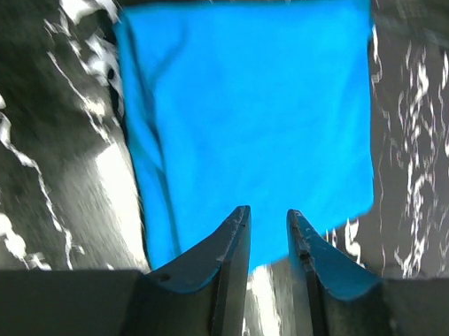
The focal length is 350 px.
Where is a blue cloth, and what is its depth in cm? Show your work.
Pixel: (247, 94)
Edge pixels: (242, 3), (260, 265)
Size in pixels = sqrt((260 - 242)^2 + (265 - 3)^2) = 263 px
Actual size: about 19.5 cm
Distance = focal length * actual size / size in pixels = 350 * 19.5 / 263 = 26.0 cm
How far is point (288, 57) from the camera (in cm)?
25.2
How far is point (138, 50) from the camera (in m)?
0.189
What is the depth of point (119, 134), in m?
0.222
